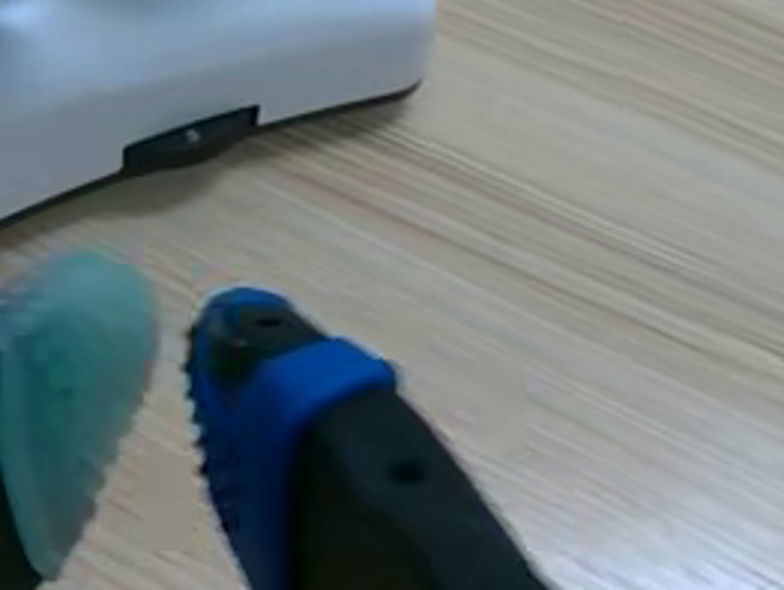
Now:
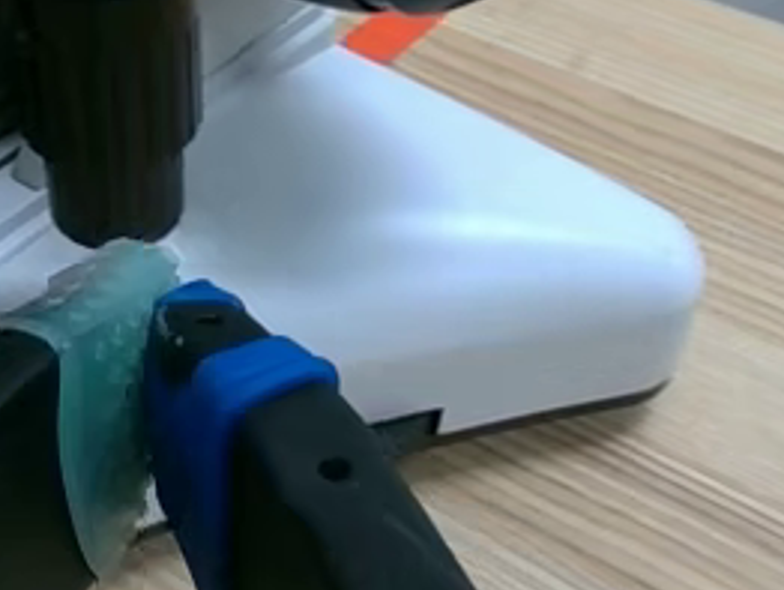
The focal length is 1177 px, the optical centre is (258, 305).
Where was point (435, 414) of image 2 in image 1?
[254, 110]
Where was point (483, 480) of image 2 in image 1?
[289, 159]
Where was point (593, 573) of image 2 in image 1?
[367, 216]
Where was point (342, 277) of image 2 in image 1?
[182, 9]
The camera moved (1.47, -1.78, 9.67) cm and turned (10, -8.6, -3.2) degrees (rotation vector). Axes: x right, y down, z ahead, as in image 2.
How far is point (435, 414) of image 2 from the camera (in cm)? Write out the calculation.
Match in image 1: (254, 110)
Lens distortion: small
Without the rotation = (254, 110) rotated by (-10, 8.6, 3.2) degrees = (436, 321)
Disparity in y = 321 − 414 = -93 px
Pixels from centre = 321 − 305 = 16 px
Depth = (focal length × move down − pixels from centre × move ahead) ÷ disparity = (1177 × (-1.78) − 16 × 9.67) ÷ (-93) = (-2095.06 − 154.72) ÷ (-93) = -2249.78 ÷ (-93) = 24.2 cm
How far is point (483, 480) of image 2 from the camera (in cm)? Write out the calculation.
Match in image 1: (289, 159)
Lens distortion: small
Without the rotation = (289, 159) rotated by (-10, 8.6, 3.2) degrees = (470, 372)
Disparity in y = 372 − 480 = -108 px
Pixels from centre = 372 − 305 = 67 px
Depth = (focal length × move down − pixels from centre × move ahead) ÷ disparity = (1177 × (-1.78) − 67 × 9.67) ÷ (-108) = (-2095.06 − 647.89) ÷ (-108) = -2742.95 ÷ (-108) = 25.4 cm
